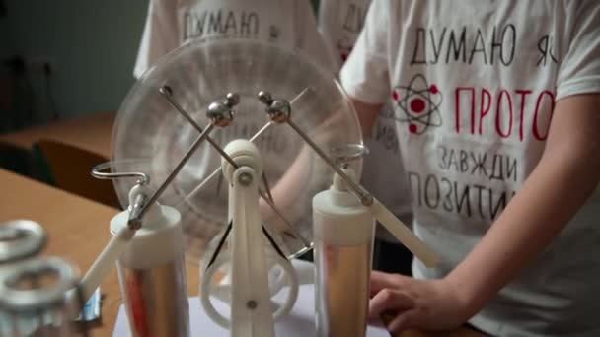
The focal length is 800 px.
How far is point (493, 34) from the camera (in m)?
1.073
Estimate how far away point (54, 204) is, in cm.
130.8
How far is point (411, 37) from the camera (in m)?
1.133
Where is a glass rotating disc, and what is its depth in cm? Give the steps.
Pixel: (276, 144)
Endpoints: (112, 136), (359, 132)
Apparent size = √((359 − 112)² + (136 − 132)²) = 247 px
Physical size ≈ 27.0 cm
Depth = focal length × physical size ÷ apparent size = 800 × 27.0 ÷ 247 = 87.4 cm
